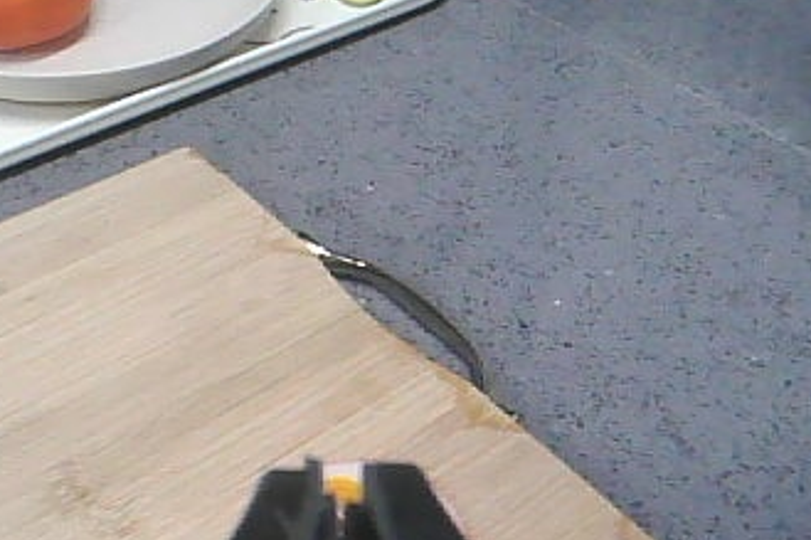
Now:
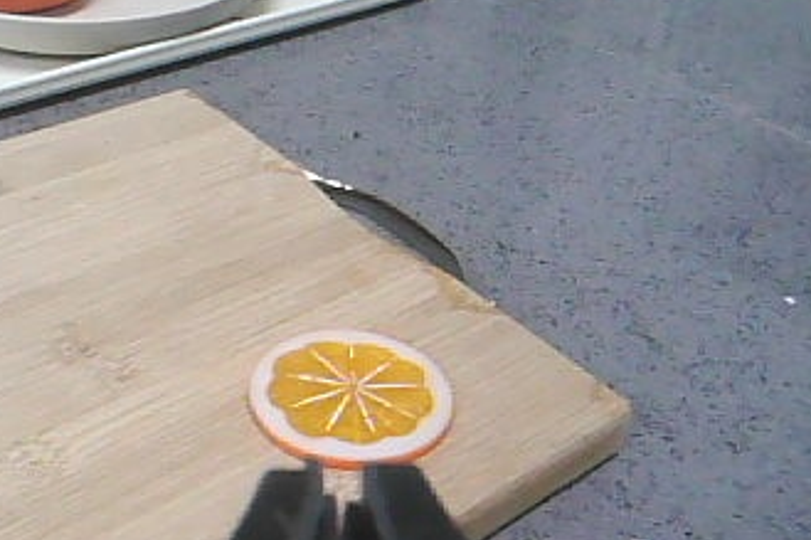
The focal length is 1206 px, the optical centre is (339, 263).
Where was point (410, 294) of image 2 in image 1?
[426, 409]
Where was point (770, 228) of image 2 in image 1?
out of view
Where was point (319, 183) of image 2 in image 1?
[328, 262]
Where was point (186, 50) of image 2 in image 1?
[191, 88]
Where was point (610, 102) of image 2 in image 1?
[639, 131]
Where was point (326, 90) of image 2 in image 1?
[337, 128]
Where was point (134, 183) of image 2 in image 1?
[133, 274]
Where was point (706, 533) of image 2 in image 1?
out of view
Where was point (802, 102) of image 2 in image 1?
out of view
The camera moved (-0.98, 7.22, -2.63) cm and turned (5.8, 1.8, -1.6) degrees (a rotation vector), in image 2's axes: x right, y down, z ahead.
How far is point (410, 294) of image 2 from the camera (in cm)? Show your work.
In image 1: (426, 409)
Lens distortion: small
Without the rotation = (426, 409) rotated by (-5.8, -1.8, 1.6) degrees = (383, 536)
Parallax in y = 536 - 294 = 242 px
Pixels from centre = 536 - 263 = 273 px
Depth = (focal length * move down - pixels from centre * move ahead) / parallax = (1206 * 7.22 - 273 * (-2.63)) / 242 = (8707.32 - (-717.99)) / 242 = 9425.31 / 242 = 38.9 cm
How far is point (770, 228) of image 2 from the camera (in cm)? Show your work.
In image 1: out of view, so can't triangulate
Depth by eye ~ 46.4 cm
